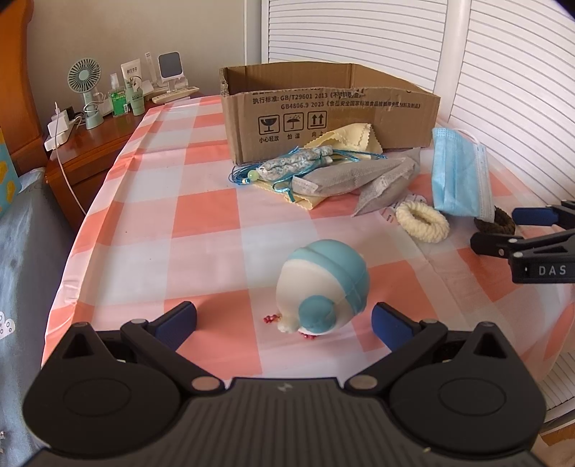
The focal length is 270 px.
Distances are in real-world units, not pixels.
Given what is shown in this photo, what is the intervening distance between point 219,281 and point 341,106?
0.20 m

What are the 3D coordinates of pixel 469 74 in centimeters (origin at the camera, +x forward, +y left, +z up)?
(35.5, -36.0, 32.7)

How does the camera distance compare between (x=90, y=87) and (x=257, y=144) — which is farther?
(x=90, y=87)

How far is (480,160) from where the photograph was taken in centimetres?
19.6

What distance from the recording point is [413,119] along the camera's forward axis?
26.7 cm

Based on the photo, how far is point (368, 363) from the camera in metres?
0.13

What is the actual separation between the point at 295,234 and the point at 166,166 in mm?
174

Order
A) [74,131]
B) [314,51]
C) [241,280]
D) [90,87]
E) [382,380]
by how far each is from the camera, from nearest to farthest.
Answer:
[382,380] → [241,280] → [90,87] → [74,131] → [314,51]

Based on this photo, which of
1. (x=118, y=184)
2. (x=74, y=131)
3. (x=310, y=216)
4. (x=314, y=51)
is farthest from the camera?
(x=314, y=51)

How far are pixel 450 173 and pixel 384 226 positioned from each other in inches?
3.16

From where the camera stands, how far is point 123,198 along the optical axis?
227 mm

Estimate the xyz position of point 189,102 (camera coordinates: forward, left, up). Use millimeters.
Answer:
(443, 186, 267)

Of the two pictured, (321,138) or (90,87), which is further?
(90,87)

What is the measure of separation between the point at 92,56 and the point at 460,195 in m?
1.03

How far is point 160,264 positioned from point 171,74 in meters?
0.68

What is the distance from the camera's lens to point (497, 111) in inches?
13.65

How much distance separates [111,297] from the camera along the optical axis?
0.499 ft

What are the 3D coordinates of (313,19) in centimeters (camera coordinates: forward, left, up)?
(62.2, -8.5, 69.2)

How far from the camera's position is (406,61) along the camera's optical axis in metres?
0.48

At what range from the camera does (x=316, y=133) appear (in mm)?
257

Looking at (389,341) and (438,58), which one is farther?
(438,58)

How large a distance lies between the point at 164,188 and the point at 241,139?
0.292 ft

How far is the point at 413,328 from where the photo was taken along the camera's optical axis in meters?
0.09
